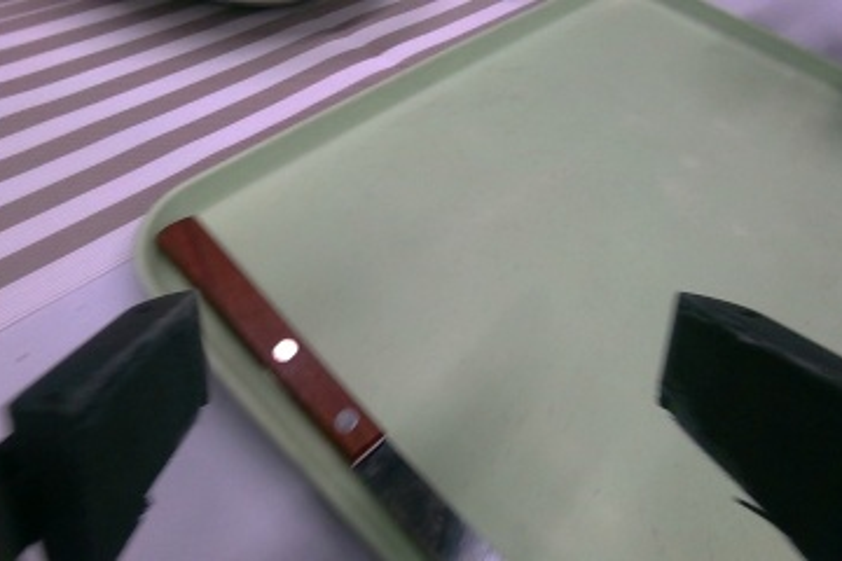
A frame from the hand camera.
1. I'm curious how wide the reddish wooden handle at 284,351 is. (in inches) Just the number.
0.5
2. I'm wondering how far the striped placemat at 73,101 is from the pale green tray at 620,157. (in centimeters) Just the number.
24.7
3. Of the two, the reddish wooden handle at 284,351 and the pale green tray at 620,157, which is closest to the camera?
reddish wooden handle
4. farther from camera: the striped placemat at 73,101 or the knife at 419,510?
striped placemat
